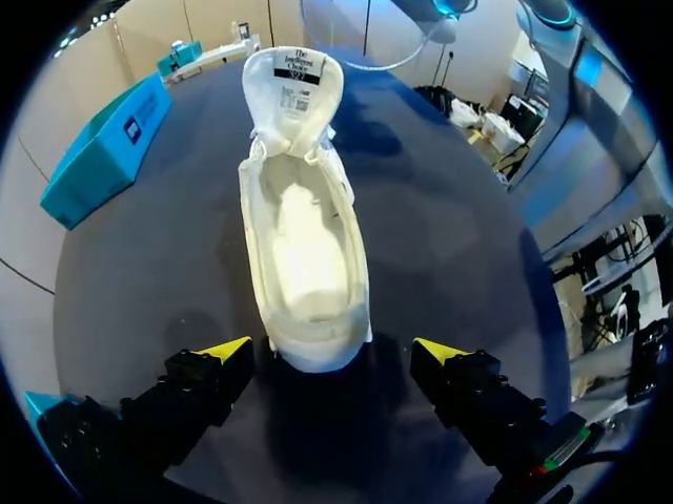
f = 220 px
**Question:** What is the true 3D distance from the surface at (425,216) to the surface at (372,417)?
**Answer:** About 22.8 centimetres.

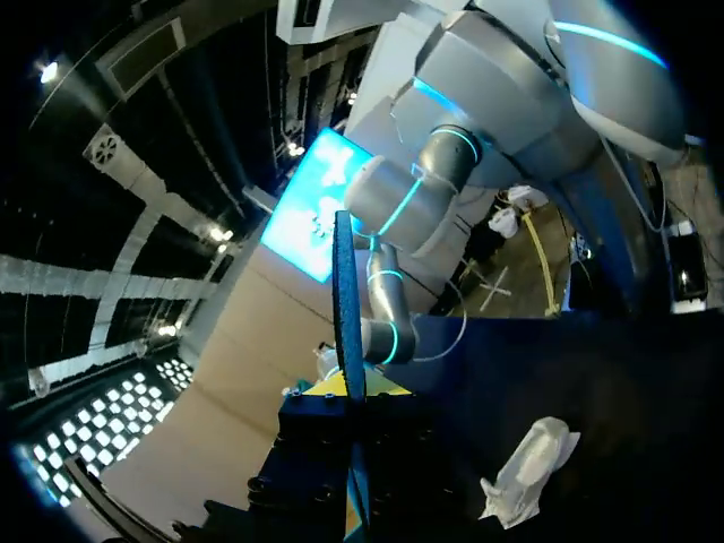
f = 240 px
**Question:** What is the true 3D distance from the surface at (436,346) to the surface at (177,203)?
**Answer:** About 519.1 centimetres.

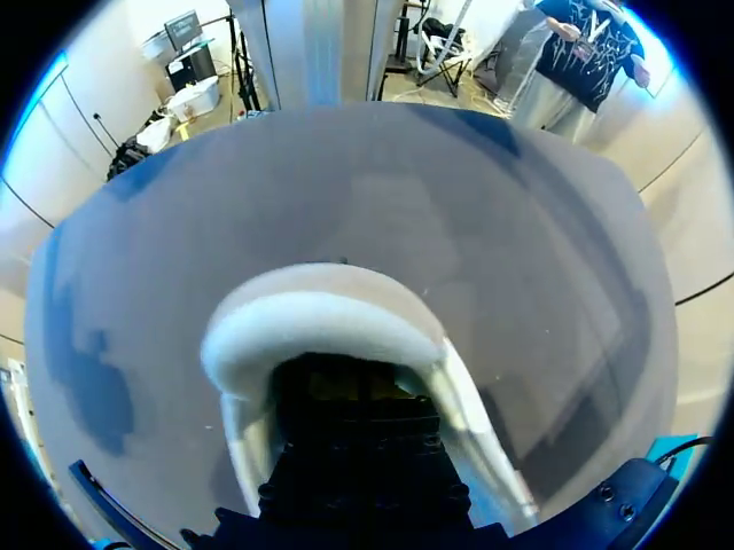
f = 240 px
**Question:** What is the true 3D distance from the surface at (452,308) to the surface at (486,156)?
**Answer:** About 17.9 centimetres.

